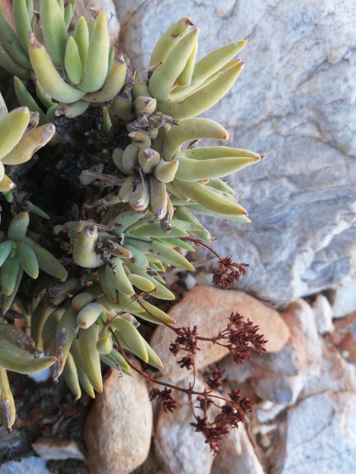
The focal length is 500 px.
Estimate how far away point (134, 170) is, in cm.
31.1
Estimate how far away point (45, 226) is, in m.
0.365
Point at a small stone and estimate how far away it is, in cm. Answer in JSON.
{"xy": [213, 322], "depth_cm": 48.0}
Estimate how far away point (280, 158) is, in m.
0.459
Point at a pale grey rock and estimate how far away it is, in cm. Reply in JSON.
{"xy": [57, 449], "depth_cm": 42.4}
